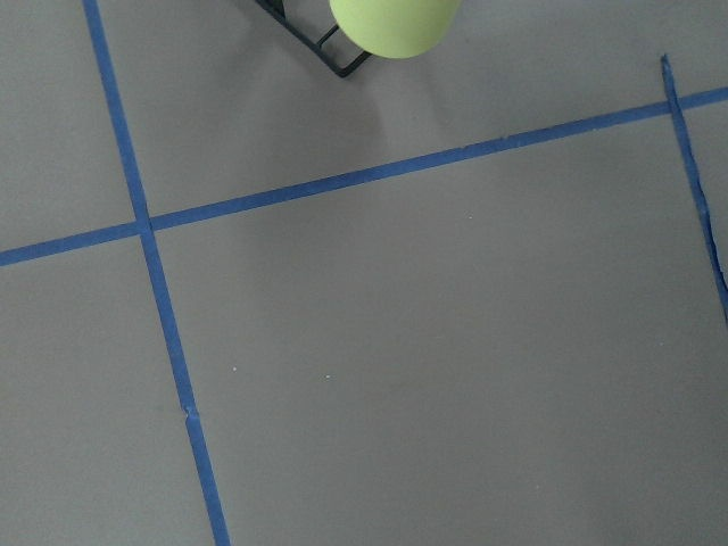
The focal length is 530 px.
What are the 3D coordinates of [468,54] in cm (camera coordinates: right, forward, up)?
(7.7, 39.2, 16.5)

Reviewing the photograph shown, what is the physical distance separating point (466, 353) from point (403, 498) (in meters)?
0.114

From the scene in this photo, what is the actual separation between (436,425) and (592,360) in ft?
0.412

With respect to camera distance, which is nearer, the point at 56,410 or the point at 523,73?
the point at 56,410

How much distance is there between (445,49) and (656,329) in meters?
0.261

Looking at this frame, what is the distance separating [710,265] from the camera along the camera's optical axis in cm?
39.9

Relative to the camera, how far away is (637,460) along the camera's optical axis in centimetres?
39.1

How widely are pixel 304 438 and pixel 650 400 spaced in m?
0.257

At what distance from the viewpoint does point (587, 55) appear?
398 millimetres

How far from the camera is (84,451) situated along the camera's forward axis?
366 mm

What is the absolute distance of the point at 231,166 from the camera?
378 mm

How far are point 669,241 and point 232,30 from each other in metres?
0.358

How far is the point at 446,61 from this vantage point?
1.281ft

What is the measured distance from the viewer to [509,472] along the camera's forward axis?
385mm

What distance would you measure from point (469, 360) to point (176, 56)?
0.995ft

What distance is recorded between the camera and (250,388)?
0.375m

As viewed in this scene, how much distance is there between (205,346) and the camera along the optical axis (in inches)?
14.71

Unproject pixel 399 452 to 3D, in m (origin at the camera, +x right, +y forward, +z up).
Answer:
(0.025, 0.380, -0.126)

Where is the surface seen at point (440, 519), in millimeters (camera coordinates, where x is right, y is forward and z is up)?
(55, 380, -175)
